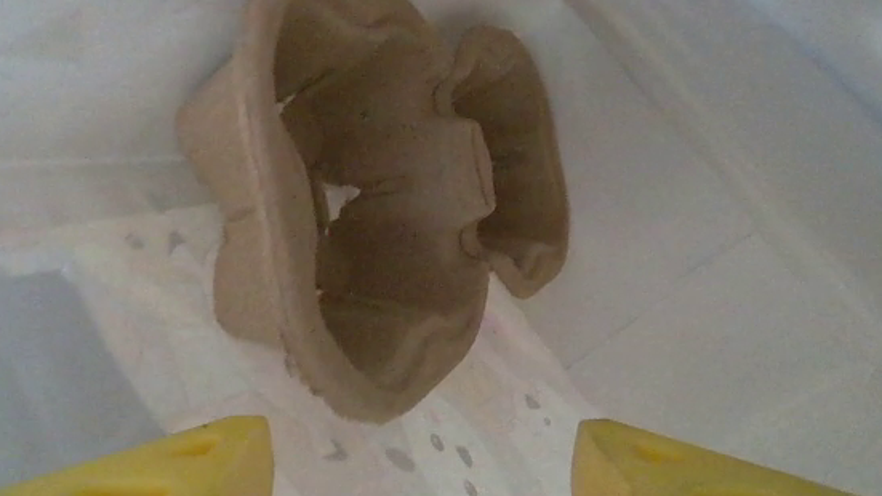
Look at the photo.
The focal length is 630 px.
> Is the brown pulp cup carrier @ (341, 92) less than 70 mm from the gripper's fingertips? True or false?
false
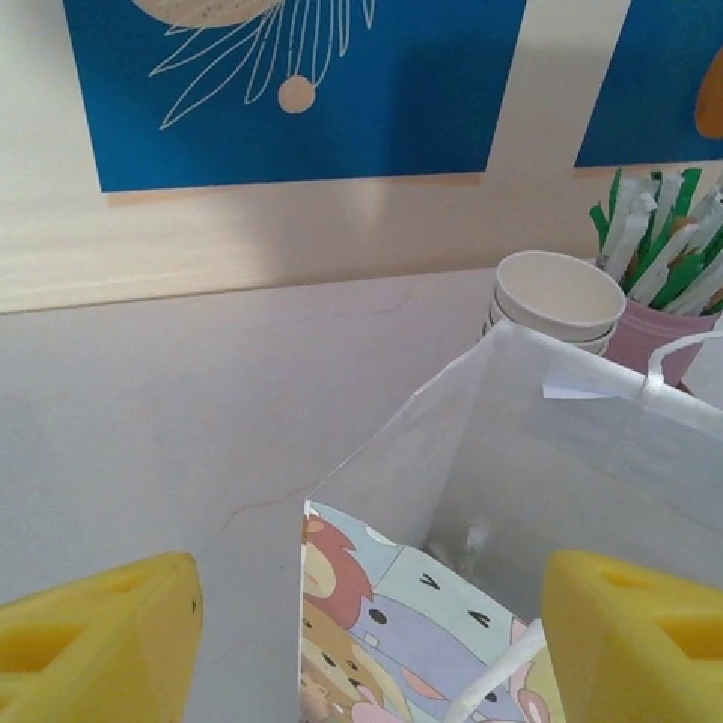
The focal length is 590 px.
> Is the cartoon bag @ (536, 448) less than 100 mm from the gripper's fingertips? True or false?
false
